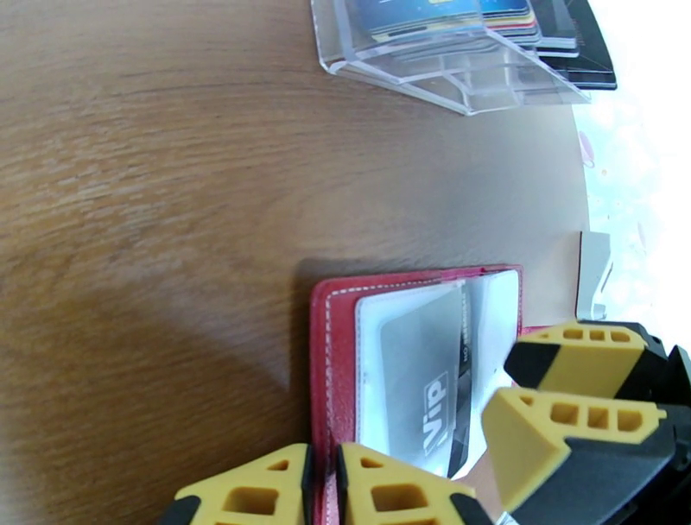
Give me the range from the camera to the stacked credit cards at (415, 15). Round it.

8 cm

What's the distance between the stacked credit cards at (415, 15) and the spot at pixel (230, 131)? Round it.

6 cm

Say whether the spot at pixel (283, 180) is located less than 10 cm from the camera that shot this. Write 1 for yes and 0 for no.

1

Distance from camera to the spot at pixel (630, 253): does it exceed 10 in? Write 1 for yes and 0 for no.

1

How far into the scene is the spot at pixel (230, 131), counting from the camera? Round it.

7 cm

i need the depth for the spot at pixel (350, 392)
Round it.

10 cm

